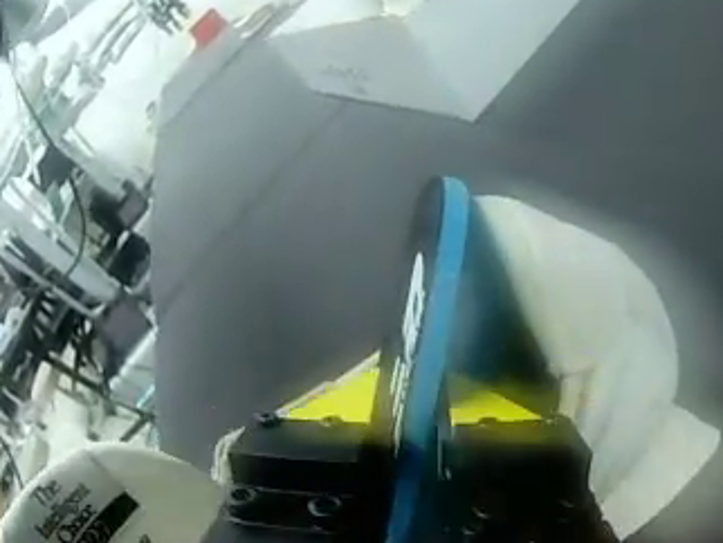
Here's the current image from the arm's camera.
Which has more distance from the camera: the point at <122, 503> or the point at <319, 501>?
point at <122, 503>
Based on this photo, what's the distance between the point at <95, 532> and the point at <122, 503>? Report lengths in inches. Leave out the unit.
0.6
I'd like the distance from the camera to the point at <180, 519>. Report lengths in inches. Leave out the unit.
5.1
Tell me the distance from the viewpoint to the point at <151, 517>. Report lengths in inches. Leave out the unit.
4.9
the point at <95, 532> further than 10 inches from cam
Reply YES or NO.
NO.
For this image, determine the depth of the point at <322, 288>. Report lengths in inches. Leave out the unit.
13.6
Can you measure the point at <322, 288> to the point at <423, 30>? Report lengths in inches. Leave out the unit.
7.7
